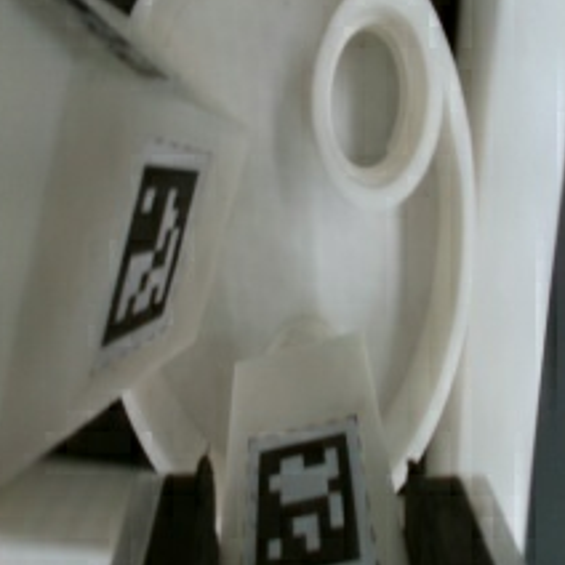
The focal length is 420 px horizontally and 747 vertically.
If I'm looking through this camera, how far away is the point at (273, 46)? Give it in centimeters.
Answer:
13.1 cm, roughly.
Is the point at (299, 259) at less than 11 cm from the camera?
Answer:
nope
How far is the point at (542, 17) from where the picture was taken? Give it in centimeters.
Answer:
That's 10.0 cm.
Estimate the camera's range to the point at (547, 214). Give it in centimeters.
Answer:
Looks like 10.6 cm.
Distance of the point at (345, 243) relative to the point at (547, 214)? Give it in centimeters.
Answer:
~5.6 cm
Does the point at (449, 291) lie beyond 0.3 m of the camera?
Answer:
nope
